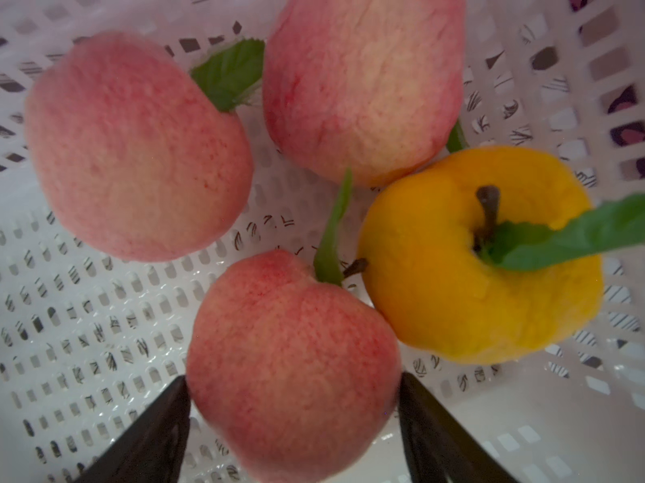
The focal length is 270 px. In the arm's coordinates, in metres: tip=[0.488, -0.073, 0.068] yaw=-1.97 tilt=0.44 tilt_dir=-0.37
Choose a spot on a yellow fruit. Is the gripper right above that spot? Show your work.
Yellow fruit: at (479, 272)
Where the gripper would land: (295, 392)
Gap right in the image ≈ 0.054 m
Gap up in the image ≈ 0.042 m
Image right, in the arm's axes = (cos(yaw), sin(yaw)) = (cos(-1.97), sin(-1.97)) = (-0.389, -0.921)
Image up, in the arm's axes = (-sin(yaw), cos(yaw)) = (0.921, -0.389)
Move = gap right · image right + gap up · image up = 0.054 · (-0.389, -0.921) + 0.042 · (0.921, -0.389) = (0.018, -0.066) m
Goal = tip + move = (0.488, -0.073) + (0.018, -0.066) = (0.506, -0.139) m
Length of the move = √(0.018² + (-0.066)²) = 0.068 m
Lined up (within 0.02 m)? 0.068 ≥ 0.02, so no
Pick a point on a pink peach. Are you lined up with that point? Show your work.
Pink peach: at (289, 355)
Where the gripper would land: (295, 392)
Gap right in the image ≈ -0.001 m
Gap up in the image ≈ 0.021 m
Image right, in the arm's axes = (cos(yaw), sin(yaw)) = (cos(-1.97), sin(-1.97)) = (-0.389, -0.921)
Image up, in the arm's axes = (-sin(yaw), cos(yaw)) = (0.921, -0.389)
Move = gap right · image right + gap up · image up = -0.001 · (-0.389, -0.921) + 0.021 · (0.921, -0.389) = (0.020, -0.007) m
Goal = tip + move = (0.488, -0.073) + (0.020, -0.007) = (0.508, -0.080) m
Length of the move = √(0.020² + (-0.007)²) = 0.021 m
Lined up (within 0.02 m)? 0.021 ≥ 0.02, so no
